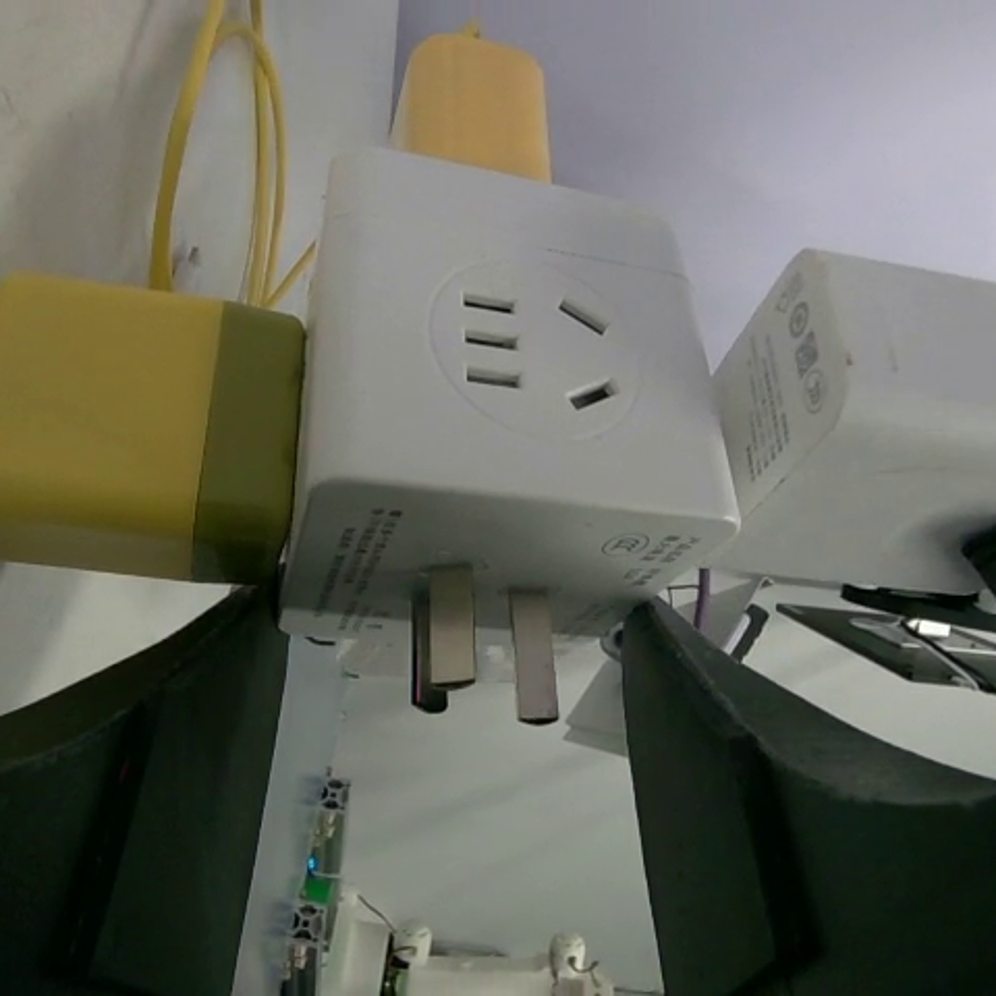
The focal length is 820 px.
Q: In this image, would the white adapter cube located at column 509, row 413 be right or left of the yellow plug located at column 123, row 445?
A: right
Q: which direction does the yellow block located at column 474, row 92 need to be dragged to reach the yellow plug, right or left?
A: left
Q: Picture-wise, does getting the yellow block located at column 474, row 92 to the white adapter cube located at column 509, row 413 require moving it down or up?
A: down
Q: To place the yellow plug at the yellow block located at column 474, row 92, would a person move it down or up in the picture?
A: up
